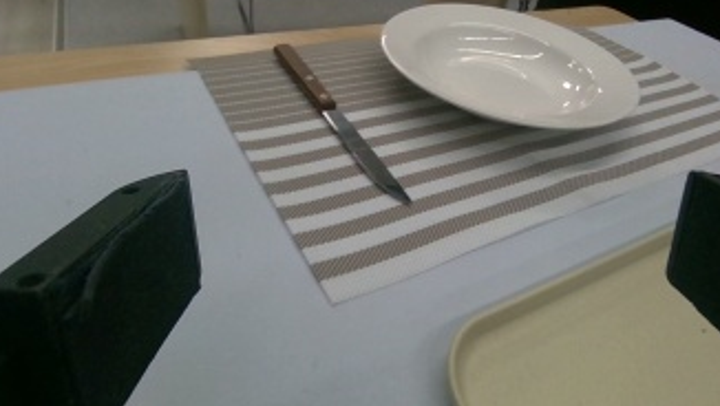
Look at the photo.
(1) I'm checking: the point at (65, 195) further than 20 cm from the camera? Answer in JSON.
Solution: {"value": true}
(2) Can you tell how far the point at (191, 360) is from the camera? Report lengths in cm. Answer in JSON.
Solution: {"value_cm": 20.5}
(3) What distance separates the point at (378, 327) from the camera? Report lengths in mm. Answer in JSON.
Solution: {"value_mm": 224}
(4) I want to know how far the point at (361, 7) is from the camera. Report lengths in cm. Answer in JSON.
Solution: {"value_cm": 226.9}
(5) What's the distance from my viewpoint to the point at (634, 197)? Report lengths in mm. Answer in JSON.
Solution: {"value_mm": 321}
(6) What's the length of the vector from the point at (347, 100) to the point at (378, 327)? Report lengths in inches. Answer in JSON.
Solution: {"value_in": 8.0}
